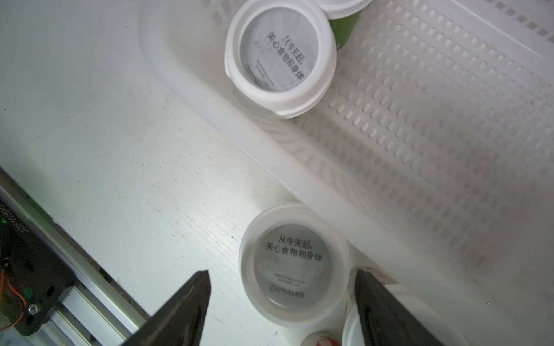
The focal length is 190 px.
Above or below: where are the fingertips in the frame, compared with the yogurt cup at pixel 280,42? below
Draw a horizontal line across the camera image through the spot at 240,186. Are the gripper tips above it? no
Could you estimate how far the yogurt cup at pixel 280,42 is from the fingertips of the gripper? 133 mm
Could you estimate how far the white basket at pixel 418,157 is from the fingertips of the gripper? 177 mm
